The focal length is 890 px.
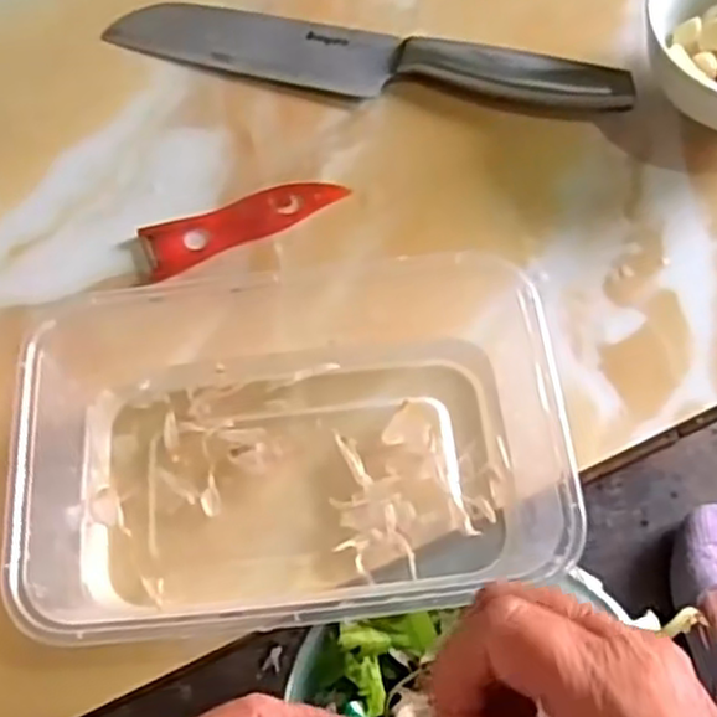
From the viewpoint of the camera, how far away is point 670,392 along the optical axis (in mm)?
401

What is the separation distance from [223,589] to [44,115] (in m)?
0.28

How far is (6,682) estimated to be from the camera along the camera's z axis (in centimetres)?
36.6

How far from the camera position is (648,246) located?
43.4 centimetres

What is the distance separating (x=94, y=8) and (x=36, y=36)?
0.04m

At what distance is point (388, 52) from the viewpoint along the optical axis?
1.582 feet

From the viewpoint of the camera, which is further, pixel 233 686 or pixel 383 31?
pixel 233 686

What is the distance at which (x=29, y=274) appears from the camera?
0.44m

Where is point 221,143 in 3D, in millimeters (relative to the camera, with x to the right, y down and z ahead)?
(-73, -115, 473)

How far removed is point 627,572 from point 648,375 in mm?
387

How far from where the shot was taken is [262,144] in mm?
471

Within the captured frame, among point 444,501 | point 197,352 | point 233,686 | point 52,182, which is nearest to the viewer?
point 444,501

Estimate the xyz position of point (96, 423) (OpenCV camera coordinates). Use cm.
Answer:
(-11.5, 2.9, 39.0)

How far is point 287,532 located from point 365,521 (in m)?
0.04

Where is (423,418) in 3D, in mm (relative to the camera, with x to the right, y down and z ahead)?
(28, 26, 385)

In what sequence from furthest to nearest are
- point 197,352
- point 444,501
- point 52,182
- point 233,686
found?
1. point 233,686
2. point 52,182
3. point 197,352
4. point 444,501

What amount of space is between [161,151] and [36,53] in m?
0.11

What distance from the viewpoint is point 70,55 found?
19.81 inches

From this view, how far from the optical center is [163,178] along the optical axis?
1.531ft

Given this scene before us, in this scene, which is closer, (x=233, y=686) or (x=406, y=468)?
(x=406, y=468)

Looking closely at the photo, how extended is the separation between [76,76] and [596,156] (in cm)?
28.8

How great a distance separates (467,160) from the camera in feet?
1.50

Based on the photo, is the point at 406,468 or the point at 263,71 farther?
the point at 263,71
